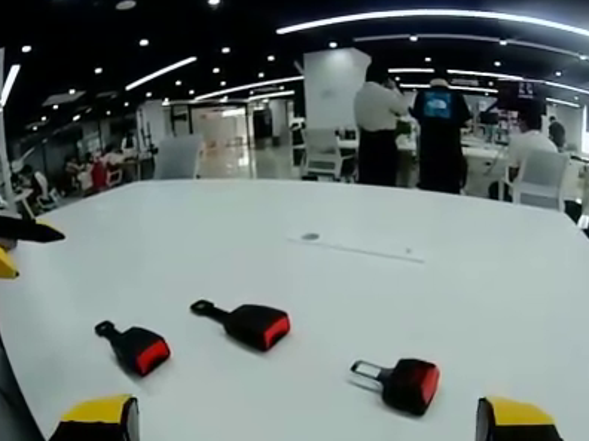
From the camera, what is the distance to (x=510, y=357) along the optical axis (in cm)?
28.8

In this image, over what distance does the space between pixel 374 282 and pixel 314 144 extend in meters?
2.998

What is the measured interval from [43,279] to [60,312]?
24.3 centimetres

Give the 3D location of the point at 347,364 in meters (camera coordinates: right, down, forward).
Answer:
(0.059, 0.157, 0.317)

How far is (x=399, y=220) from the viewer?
2.772 feet

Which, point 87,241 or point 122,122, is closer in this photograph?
point 87,241

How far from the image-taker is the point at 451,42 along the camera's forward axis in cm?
463.2

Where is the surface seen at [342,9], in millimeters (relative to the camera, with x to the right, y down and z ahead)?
(771, -3505, 4280)

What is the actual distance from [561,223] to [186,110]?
22.110ft

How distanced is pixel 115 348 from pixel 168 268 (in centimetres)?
29.6

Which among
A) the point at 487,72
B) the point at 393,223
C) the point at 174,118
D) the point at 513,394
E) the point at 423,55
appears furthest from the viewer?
the point at 174,118

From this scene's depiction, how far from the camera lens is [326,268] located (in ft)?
1.852

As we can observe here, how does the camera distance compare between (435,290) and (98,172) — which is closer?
(435,290)

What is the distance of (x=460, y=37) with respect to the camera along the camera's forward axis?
4379 millimetres

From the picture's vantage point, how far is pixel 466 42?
14.675 ft

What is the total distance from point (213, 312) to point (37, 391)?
279 mm

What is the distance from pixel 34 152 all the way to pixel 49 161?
40.6cm

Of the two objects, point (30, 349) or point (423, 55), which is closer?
point (30, 349)

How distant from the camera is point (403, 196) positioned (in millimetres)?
1138

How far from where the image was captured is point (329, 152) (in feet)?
10.728

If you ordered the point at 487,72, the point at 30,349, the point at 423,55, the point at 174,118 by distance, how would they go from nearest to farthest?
the point at 30,349 → the point at 487,72 → the point at 423,55 → the point at 174,118

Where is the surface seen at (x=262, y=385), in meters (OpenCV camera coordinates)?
(-0.034, 0.170, 0.293)

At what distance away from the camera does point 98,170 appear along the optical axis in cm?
431.2
